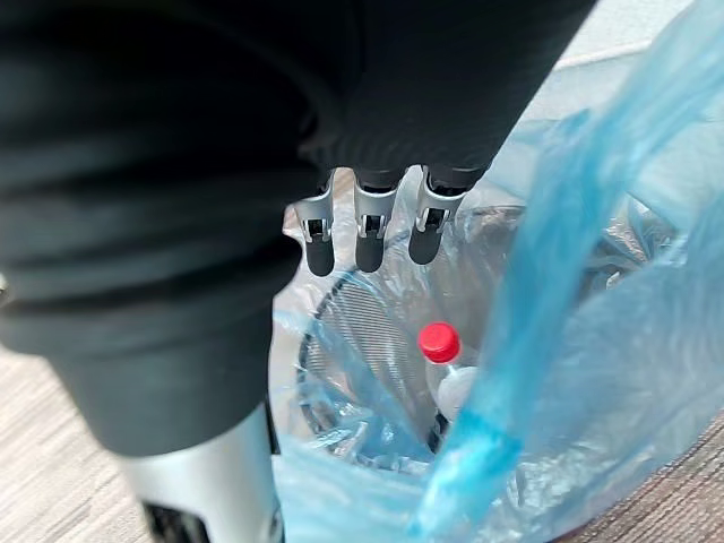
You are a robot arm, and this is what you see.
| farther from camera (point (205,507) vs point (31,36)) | point (205,507) |
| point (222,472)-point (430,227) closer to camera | point (222,472) |
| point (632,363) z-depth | 5.6 inches |
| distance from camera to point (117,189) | 1.6 inches |
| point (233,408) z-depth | 2.6 inches |
